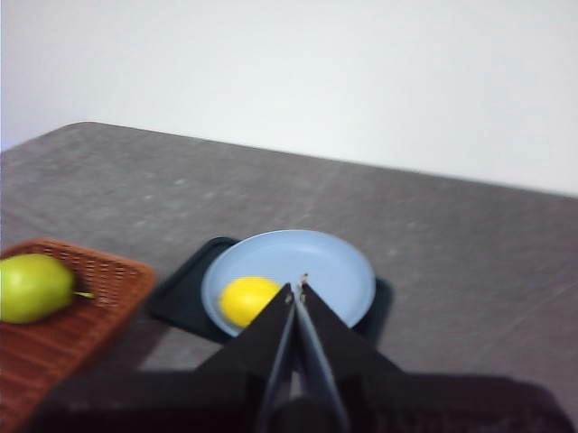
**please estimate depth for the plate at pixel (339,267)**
About 0.519 m from the camera.

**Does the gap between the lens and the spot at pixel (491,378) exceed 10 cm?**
No.

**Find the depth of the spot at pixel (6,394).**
Maybe 0.374 m.

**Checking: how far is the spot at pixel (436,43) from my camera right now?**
Close to 0.671 m.

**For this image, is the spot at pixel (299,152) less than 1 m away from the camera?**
Yes.

